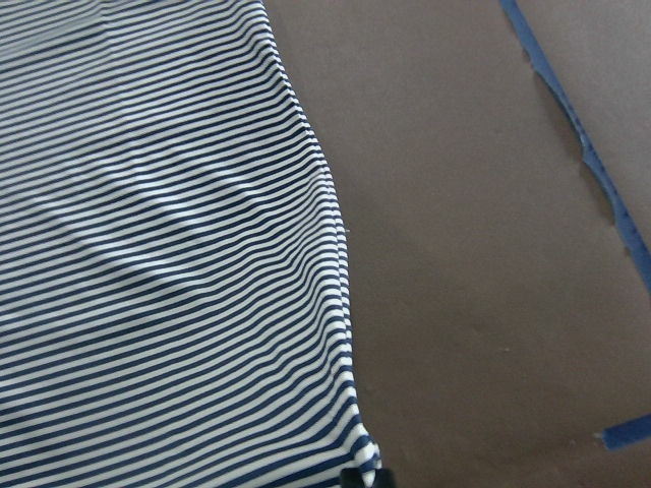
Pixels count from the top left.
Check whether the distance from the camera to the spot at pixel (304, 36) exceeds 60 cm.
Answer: No.
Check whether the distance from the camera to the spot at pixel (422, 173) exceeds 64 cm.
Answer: No.
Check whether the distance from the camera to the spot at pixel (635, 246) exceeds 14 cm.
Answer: Yes.
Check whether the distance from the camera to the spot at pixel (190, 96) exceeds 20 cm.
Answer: Yes.
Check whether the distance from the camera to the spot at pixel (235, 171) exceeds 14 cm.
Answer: Yes.
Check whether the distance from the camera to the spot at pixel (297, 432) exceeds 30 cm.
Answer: No.
